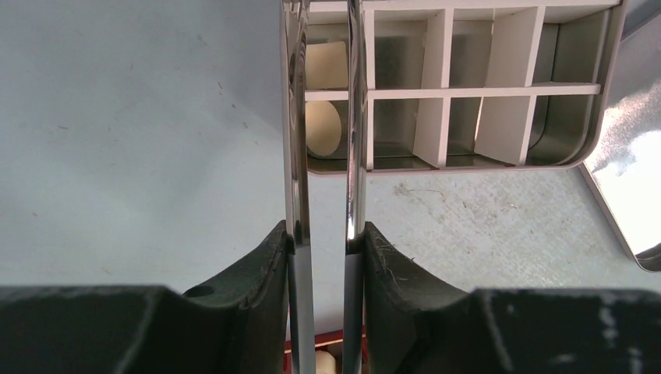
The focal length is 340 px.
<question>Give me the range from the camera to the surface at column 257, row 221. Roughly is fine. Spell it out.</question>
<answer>ten inches</answer>
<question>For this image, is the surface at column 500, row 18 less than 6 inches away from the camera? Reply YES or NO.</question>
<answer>NO</answer>
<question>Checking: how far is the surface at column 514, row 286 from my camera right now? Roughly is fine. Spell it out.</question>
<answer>eleven inches</answer>
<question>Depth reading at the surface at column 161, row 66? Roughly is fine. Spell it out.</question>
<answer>nine inches</answer>
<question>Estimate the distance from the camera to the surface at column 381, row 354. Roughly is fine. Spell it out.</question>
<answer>three inches</answer>
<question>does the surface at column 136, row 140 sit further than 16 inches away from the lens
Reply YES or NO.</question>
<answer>NO</answer>
